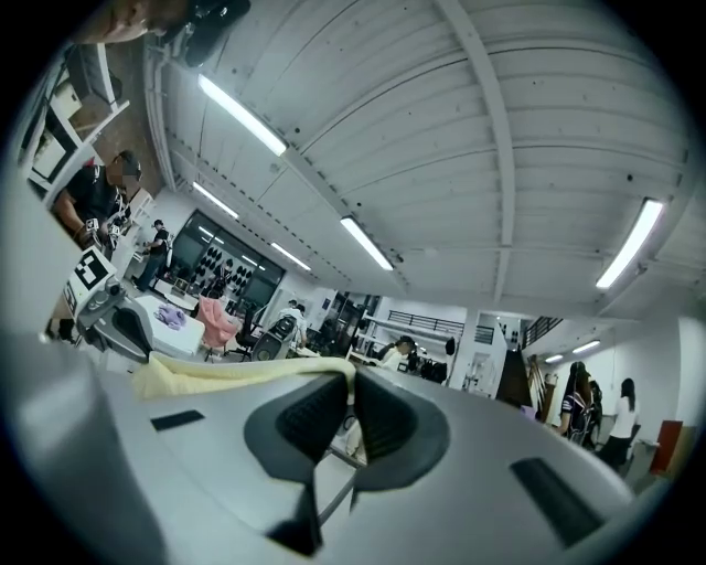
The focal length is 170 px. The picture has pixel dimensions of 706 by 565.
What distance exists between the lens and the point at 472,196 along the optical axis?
1359mm

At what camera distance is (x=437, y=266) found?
2721 millimetres

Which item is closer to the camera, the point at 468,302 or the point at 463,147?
the point at 463,147

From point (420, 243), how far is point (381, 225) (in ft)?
2.155

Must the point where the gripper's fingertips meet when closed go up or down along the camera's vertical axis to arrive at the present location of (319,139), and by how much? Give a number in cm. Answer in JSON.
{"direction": "up", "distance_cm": 158.2}

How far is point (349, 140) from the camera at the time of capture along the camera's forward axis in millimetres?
1336

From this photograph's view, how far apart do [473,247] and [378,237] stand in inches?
56.81

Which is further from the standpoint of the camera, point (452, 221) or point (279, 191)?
point (279, 191)

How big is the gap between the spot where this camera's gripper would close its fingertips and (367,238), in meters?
2.155

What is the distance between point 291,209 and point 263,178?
2.451 feet

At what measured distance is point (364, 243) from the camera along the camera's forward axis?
2269 mm

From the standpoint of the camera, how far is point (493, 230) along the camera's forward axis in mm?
1557

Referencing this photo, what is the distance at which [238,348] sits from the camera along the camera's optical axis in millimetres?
2949

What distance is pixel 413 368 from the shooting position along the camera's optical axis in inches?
98.46

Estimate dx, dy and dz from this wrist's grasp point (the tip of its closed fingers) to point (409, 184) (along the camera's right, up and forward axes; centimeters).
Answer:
(57.8, 111.7, 146.4)

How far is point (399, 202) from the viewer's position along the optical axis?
6.077ft

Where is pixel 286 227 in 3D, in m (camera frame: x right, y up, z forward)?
(-1.619, 1.304, 3.548)

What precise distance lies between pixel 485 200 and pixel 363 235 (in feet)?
4.811

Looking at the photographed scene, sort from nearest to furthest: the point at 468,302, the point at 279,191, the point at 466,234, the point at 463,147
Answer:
the point at 463,147 → the point at 466,234 → the point at 279,191 → the point at 468,302

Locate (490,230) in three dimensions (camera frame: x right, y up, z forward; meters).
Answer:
(1.571, 0.637, 1.582)

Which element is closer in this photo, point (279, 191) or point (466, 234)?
point (466, 234)

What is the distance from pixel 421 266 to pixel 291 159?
8.587ft

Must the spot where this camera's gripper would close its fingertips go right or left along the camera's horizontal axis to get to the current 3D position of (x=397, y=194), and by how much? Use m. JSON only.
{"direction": "right", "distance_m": 0.485}

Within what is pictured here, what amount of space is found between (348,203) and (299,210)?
1.065 metres

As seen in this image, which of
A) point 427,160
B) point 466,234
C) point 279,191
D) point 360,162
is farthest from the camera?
point 279,191

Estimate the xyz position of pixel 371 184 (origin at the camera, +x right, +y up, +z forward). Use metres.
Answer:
(0.173, 1.165, 1.764)

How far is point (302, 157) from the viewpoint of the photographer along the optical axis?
1662 millimetres
